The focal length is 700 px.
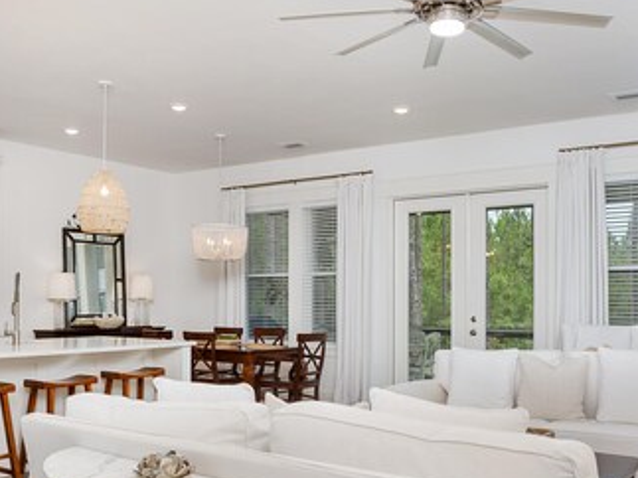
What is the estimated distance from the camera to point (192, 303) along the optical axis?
875 centimetres

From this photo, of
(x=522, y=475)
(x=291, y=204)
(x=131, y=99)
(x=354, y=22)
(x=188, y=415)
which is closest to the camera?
(x=522, y=475)

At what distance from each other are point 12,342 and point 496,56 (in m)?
4.09

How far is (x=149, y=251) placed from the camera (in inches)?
344

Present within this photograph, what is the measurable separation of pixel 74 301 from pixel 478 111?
4725 mm

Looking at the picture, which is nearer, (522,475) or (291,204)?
(522,475)

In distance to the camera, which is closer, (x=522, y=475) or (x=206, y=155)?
(x=522, y=475)

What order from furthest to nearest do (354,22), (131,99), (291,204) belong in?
1. (291,204)
2. (131,99)
3. (354,22)

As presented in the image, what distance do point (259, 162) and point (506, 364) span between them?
4.58 m

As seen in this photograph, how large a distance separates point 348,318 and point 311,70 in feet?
10.3

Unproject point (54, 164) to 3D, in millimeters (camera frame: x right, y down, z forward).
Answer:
(-2876, -791, 7740)

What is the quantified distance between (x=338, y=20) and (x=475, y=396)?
2.54 metres

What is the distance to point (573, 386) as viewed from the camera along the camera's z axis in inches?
174

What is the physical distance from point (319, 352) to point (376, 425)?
17.1 feet

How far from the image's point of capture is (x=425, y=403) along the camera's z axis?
86.3 inches

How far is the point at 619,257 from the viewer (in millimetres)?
6063

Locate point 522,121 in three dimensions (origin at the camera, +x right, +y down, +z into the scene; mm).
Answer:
(1851, -1056, 6442)

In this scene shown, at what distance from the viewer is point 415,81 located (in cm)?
530

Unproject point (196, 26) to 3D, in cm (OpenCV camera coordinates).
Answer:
(-72, -124, 425)

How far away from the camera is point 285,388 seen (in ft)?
21.1

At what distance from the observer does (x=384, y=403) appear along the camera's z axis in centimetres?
229

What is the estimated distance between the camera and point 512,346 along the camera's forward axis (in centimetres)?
654

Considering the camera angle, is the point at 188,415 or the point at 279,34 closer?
the point at 188,415
